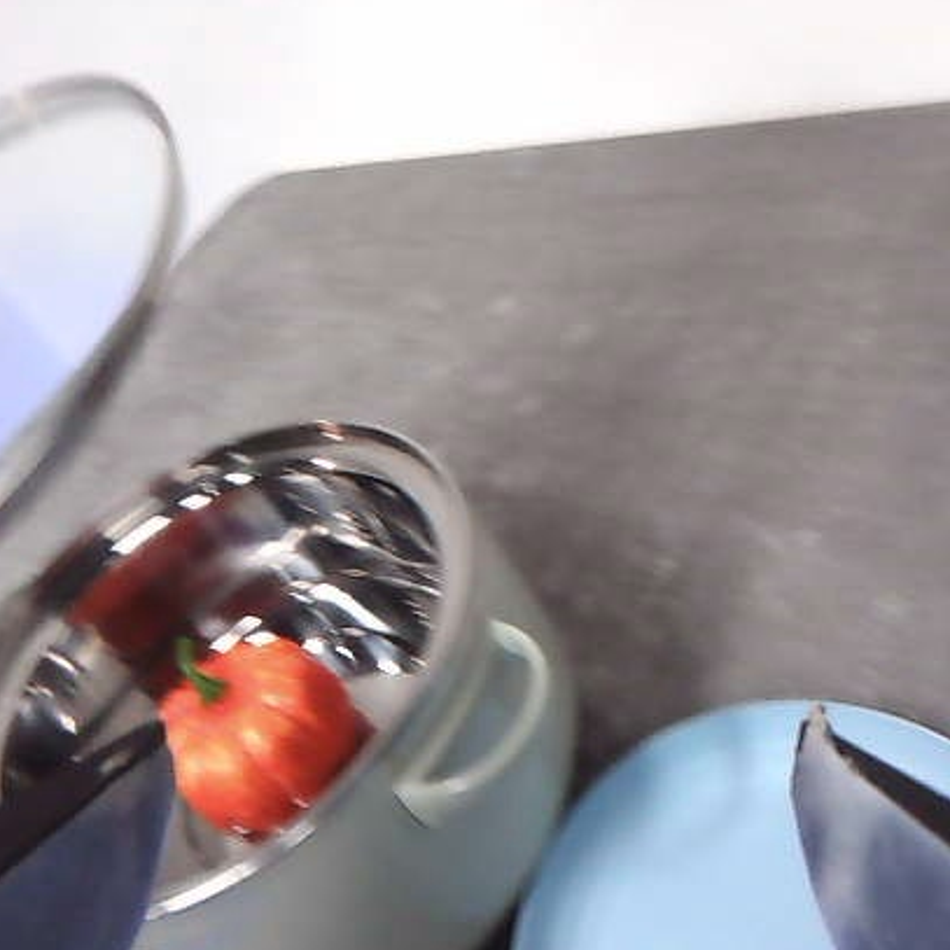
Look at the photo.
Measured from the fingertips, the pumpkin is 294 millimeters away.
